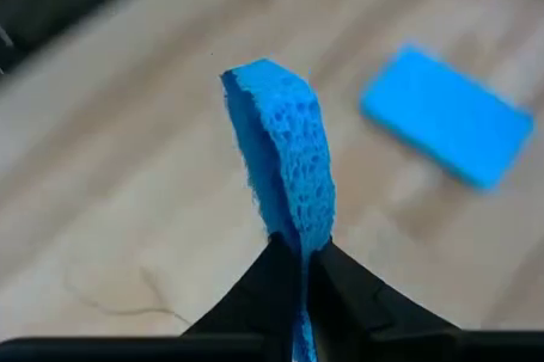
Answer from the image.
Along whichever side is longest, how long is the blue sponge at x=435, y=109?
A) 5.5 cm
B) 10.6 cm
Answer: B) 10.6 cm
What's the depth of the blue sponge at x=435, y=109 in this frame?
A) 26.7 cm
B) 14.1 cm
Answer: A) 26.7 cm
